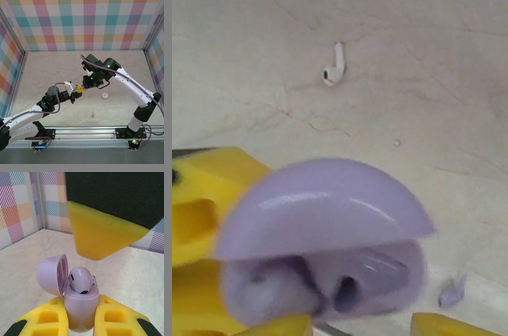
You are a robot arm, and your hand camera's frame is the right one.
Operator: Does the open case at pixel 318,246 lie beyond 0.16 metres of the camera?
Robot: No
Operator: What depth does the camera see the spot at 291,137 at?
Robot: 0.374 metres
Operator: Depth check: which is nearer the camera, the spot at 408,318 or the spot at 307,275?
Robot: The spot at 307,275
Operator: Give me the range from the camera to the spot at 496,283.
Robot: 0.346 metres
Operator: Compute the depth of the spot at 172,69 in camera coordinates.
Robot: 0.394 metres
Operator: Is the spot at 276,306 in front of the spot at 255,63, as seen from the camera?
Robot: Yes
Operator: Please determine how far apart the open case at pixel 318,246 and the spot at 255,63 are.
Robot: 0.301 metres
